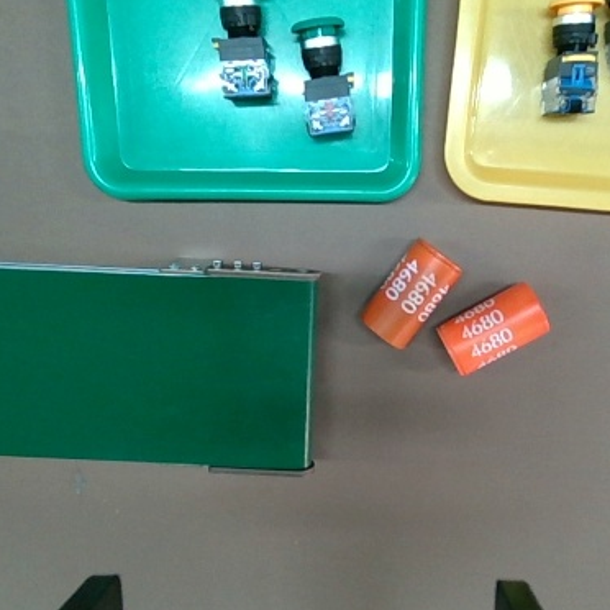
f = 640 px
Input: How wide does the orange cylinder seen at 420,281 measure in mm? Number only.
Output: 43
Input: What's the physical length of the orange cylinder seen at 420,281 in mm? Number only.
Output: 80
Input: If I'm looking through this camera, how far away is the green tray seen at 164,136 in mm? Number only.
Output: 491
